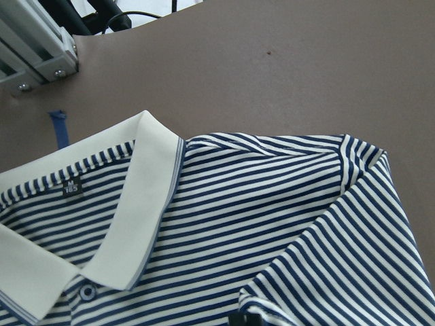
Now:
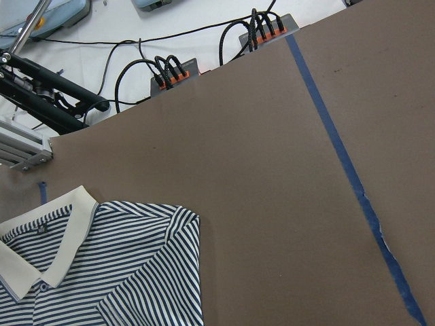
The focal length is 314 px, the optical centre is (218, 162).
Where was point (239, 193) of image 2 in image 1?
out of view
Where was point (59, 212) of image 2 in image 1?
[106, 157]
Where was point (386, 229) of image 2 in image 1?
out of view
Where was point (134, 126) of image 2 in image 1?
[226, 22]
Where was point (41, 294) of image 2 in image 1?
[83, 306]
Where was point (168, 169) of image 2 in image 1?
[304, 82]
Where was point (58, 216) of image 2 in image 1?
[105, 163]
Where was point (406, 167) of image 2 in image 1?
out of view
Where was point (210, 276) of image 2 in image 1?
[428, 244]
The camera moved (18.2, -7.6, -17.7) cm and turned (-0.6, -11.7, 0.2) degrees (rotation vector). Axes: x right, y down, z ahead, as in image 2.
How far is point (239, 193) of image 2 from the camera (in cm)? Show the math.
Same point in image 1: out of view, so can't triangulate
Estimated depth ≈ 36.6 cm
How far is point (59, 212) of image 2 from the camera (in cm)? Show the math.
Same point in image 1: (106, 157)
Lens distortion: small
Corrected for the turn = (106, 157) rotated by (0.6, 11.7, -0.2) degrees = (174, 154)
Parallax in x = 174 - 59 = 115 px
Pixels from centre = 174 - 218 = -44 px
Depth = (focal length * move right - pixels from centre * move ahead) / parallax = (314 * 18.2 - (-44) * (-17.7)) / 115 = (5714.8 - 778.8) / 115 = 4936 / 115 = 42.9 cm
